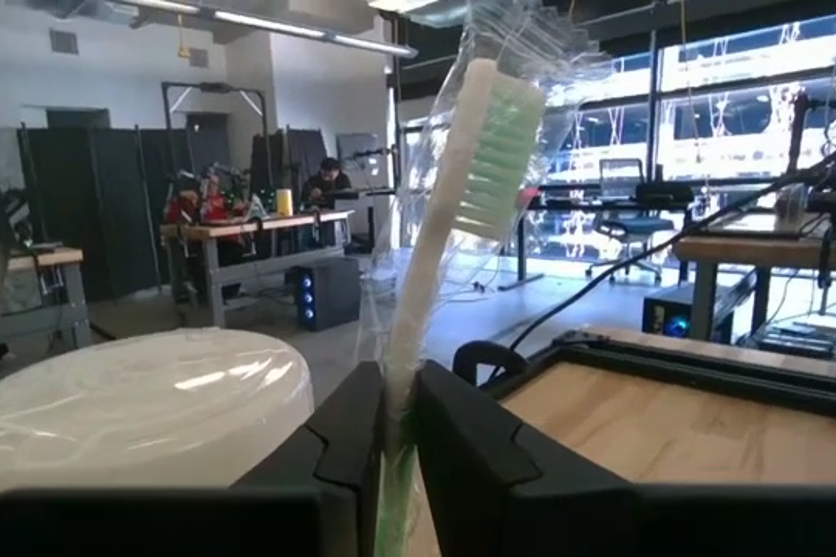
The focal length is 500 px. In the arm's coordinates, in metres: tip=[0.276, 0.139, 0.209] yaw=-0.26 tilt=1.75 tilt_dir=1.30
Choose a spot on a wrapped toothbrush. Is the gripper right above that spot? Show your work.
Wrapped toothbrush: at (452, 232)
Where the gripper would land: below the picture
Error right in the picture ≈ 0.010 m
Error up in the picture ≈ -0.003 m
Picture right, in the arm's axes = (cos(yaw), sin(yaw)) = (cos(-0.26), sin(-0.26)) = (0.966, -0.257)
Picture up, in the arm's axes = (-sin(yaw), cos(yaw)) = (0.257, 0.966)
Move = error right × picture right + error up × picture up = 0.010 × (0.966, -0.257) + (-0.003) × (0.257, 0.966) = (0.009, -0.005) m
Goal = tip + move = (0.276, 0.139) + (0.009, -0.005) = (0.285, 0.134) m
Length of the move = √(0.009² + (-0.005)²) = 0.010 m
Lined up (within 0.02 m)? 0.010 < 0.02, so yes
